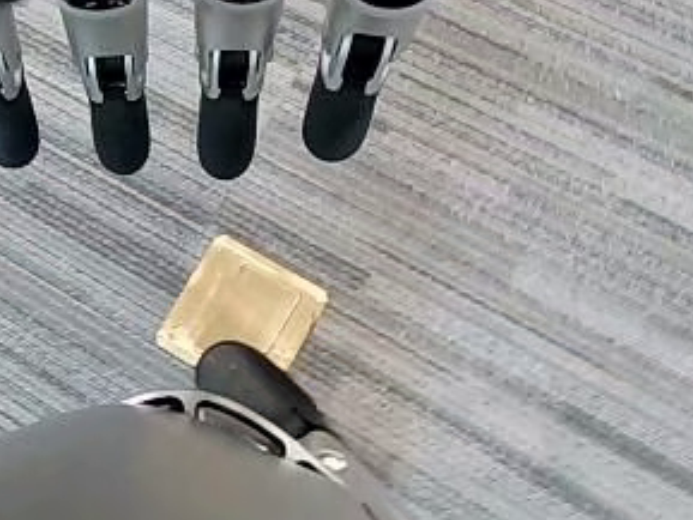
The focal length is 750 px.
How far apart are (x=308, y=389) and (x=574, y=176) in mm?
256

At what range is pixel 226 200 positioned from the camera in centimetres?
59.4

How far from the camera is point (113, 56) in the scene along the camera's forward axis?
5.89 inches

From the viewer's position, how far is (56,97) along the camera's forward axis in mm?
594

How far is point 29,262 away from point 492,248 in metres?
0.358

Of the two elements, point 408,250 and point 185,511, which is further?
point 408,250

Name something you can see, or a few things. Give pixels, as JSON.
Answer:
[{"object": "small brass floor plate", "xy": [245, 305]}]

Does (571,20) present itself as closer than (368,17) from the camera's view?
No

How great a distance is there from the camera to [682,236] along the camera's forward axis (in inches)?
25.01

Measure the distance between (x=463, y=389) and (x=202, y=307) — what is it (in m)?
0.205

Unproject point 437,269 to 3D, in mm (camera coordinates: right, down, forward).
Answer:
(66, 8, 609)

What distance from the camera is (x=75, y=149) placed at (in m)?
0.587

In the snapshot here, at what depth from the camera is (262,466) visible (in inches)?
5.28

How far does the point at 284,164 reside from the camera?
23.83 inches

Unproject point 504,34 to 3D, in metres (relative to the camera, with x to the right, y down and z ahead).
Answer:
(0.114, -0.171, 0.646)

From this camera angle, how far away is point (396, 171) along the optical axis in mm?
616

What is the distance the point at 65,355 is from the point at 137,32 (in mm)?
464

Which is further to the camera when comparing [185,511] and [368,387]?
[368,387]
